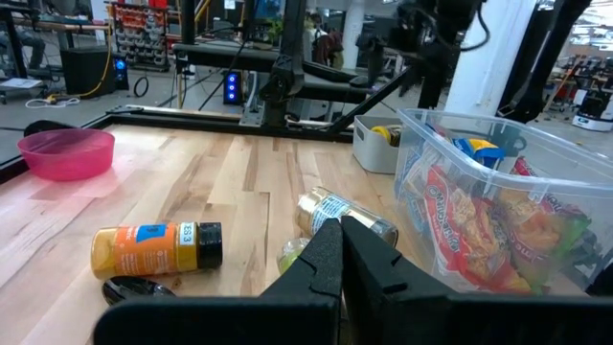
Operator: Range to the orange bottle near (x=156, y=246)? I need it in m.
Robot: 0.279 metres
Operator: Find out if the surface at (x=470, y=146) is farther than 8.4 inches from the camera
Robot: yes
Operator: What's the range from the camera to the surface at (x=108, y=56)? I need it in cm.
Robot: 347.9 centimetres
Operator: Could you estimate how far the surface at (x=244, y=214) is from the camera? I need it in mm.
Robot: 427 millimetres
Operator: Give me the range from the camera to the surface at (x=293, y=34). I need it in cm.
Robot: 64.4 centimetres
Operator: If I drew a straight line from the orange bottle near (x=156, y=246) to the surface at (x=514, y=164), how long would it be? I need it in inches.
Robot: 17.8 inches
